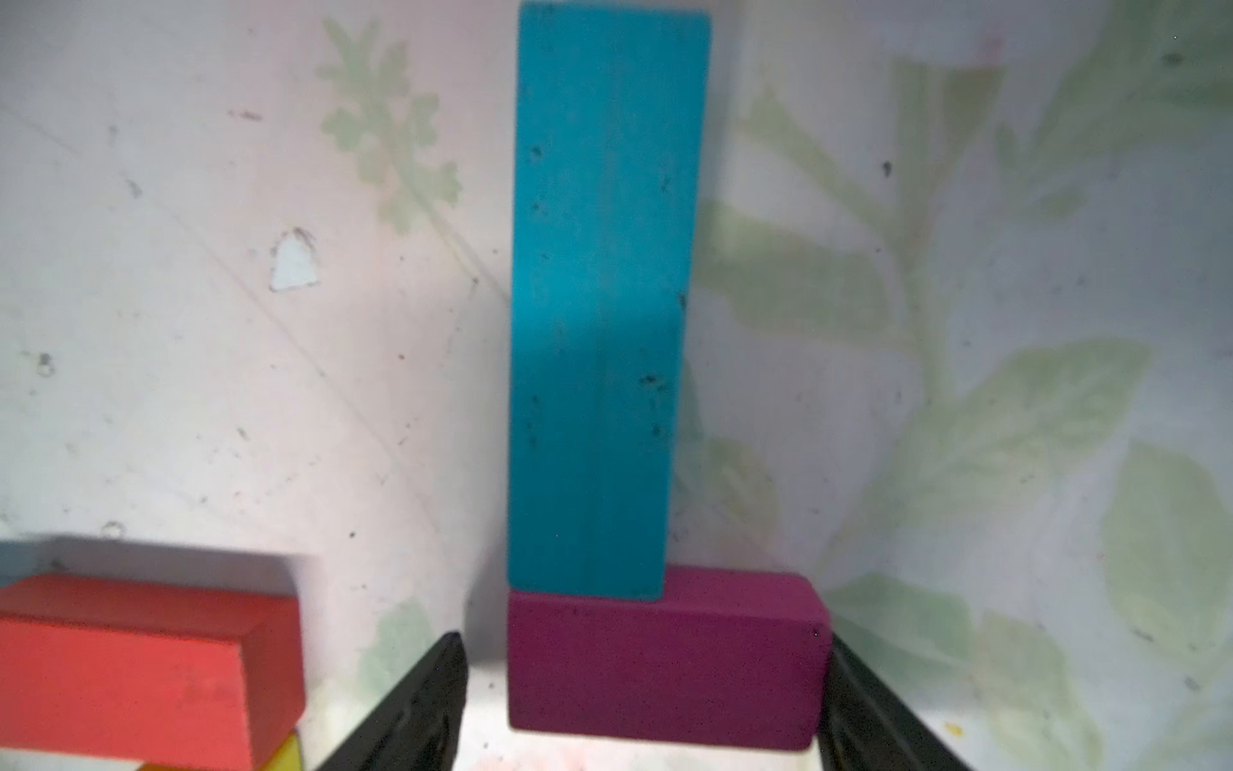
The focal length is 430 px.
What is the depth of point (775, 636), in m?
0.079
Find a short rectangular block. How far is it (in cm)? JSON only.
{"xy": [151, 673], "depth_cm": 8.5}
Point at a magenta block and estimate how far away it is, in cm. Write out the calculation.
Pixel: (700, 667)
Endpoints: (508, 642), (825, 664)
Size in pixels = sqrt((825 - 508)^2 + (664 - 642)^2) = 318 px
Actual size ≈ 5.8 cm
Depth = focal length * actual size / size in pixels = 430 * 5.8 / 318 = 7.8 cm
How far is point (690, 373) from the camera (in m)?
0.086
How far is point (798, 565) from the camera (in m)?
0.092
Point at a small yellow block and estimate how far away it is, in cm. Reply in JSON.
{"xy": [289, 745], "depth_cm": 10.0}
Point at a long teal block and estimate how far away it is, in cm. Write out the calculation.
Pixel: (610, 65)
Endpoints: (512, 295), (685, 307)
Size in pixels = sqrt((685 - 512)^2 + (307 - 295)^2) = 173 px
Actual size ≈ 2.8 cm
Depth = focal length * actual size / size in pixels = 430 * 2.8 / 173 = 7.0 cm
